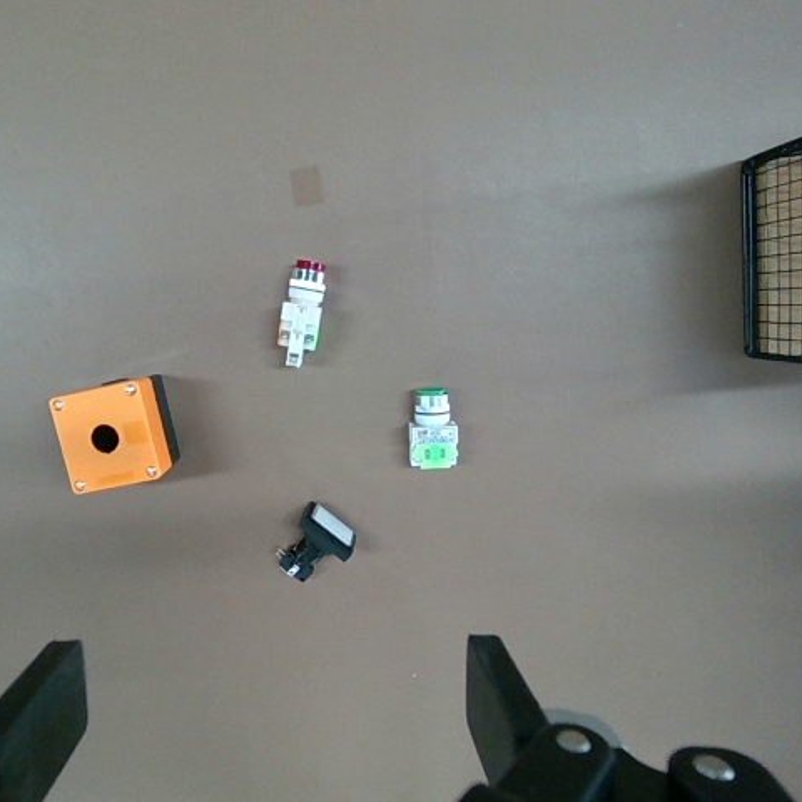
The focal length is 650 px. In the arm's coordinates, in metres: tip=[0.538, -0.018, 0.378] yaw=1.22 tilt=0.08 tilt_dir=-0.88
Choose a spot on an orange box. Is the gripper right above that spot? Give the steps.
Orange box: pixel (112, 426)
Where the gripper would land: (328, 408)
Gap right in the picture ≈ -0.163 m
Gap up in the picture ≈ -0.001 m
Picture right, in the arm's axes = (cos(yaw), sin(yaw)) = (cos(1.22), sin(1.22)) = (0.344, 0.939)
Picture up, in the arm's axes = (-sin(yaw), cos(yaw)) = (-0.939, 0.344)
Move = gap right × picture right + gap up × picture up = -0.163 × (0.344, 0.939) + (-0.001) × (-0.939, 0.344) = (-0.055, -0.153) m
Target = tip + move = (0.538, -0.018) + (-0.055, -0.153) = (0.483, -0.171) m
Distance to move = √((-0.055)² + (-0.153)²) = 0.163 m
Lined up (within 0.02 m)? 0.163 ≥ 0.02, so no
